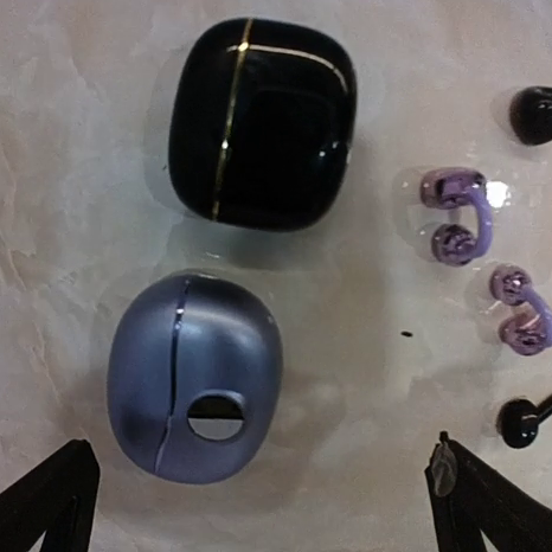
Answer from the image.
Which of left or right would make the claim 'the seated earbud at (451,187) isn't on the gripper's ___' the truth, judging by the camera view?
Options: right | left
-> left
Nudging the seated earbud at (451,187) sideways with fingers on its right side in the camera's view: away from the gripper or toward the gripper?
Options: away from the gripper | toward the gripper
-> toward the gripper
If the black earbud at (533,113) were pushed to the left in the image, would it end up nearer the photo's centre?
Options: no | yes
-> yes
